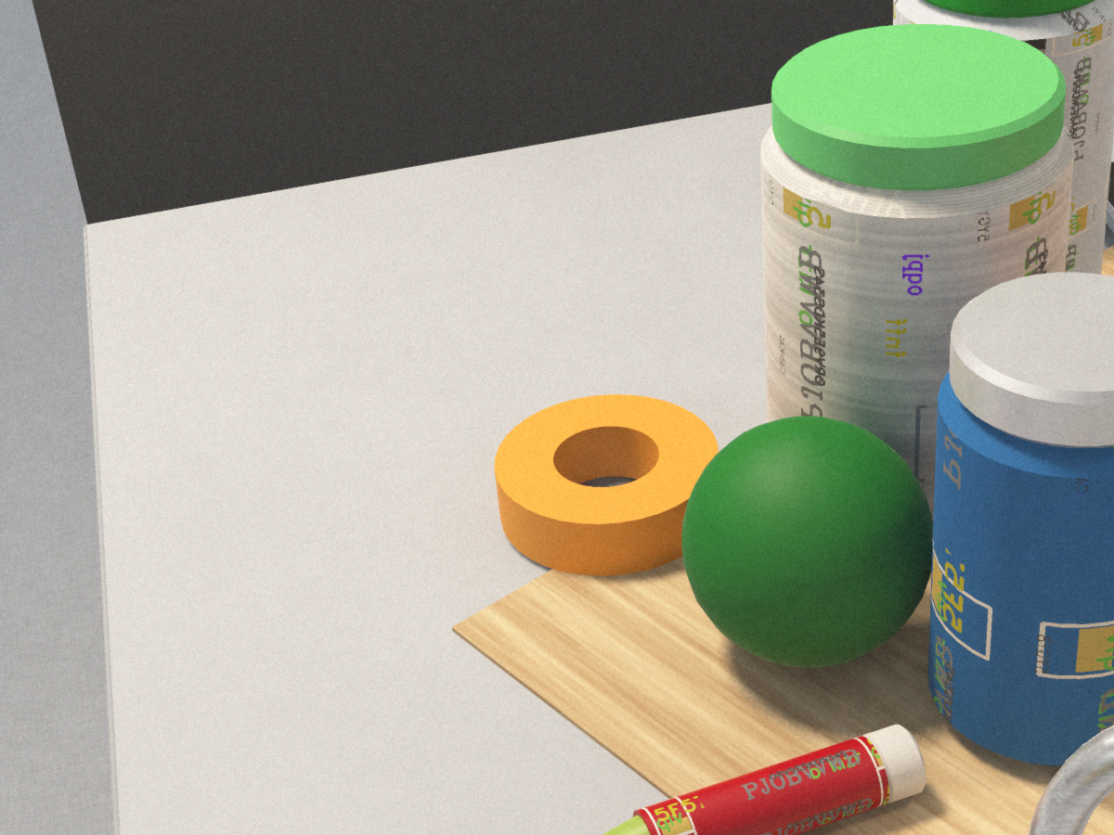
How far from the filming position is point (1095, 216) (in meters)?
0.58

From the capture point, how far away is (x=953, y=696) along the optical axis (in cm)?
47.3

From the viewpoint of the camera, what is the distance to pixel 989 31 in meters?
0.52

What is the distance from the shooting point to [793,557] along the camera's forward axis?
0.47m

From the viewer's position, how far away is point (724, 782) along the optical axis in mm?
455

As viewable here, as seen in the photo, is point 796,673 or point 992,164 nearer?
point 992,164

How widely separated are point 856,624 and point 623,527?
88 mm

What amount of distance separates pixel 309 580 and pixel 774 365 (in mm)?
152

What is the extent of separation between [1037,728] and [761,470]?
92mm

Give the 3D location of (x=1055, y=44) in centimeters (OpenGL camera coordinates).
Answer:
(14.3, 10.7, -54.1)

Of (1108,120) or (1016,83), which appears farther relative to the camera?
(1108,120)

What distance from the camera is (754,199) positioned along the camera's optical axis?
74.2 centimetres

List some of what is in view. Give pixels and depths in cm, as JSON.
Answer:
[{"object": "ball", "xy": [808, 541], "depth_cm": 46.9}]

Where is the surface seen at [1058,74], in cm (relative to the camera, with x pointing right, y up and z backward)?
(13.2, 9.0, -49.6)

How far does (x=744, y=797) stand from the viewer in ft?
1.47

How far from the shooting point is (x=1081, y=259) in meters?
0.59

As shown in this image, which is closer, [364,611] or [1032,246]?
[1032,246]

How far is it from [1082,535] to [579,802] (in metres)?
0.14
